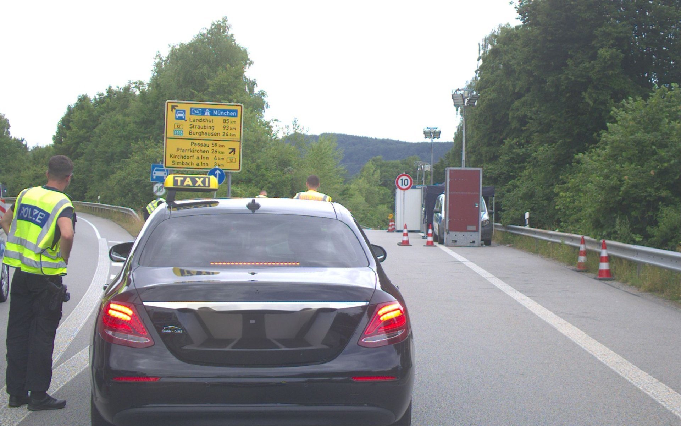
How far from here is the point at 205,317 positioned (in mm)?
6097

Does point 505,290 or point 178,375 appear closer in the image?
point 178,375

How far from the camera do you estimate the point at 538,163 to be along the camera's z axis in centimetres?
5363

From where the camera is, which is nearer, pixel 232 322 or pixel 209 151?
pixel 232 322

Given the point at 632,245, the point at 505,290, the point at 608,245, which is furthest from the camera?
the point at 608,245

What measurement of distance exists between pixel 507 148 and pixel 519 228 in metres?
14.0

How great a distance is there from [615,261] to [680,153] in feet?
8.33

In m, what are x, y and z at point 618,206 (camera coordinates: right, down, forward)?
(5.96, -0.05, 25.86)

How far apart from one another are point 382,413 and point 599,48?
1468 inches

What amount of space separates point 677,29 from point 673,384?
104 feet

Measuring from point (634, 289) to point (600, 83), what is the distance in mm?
23029

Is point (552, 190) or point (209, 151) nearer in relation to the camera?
point (552, 190)

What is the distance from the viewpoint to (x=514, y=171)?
194ft

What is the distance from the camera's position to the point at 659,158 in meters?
24.9

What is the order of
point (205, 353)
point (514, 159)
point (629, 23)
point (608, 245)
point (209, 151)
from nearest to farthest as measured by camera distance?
point (205, 353), point (608, 245), point (629, 23), point (209, 151), point (514, 159)

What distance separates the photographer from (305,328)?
6339mm

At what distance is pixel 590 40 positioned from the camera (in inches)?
1667

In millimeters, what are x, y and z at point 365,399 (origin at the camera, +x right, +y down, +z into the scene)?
(135, 952, 6102)

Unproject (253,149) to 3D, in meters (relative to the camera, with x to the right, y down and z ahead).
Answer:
(-3.81, -2.63, 54.74)

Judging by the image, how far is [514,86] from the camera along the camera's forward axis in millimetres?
59547

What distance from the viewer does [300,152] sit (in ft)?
209

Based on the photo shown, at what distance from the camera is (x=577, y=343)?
1285 centimetres

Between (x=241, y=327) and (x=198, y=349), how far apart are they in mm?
389
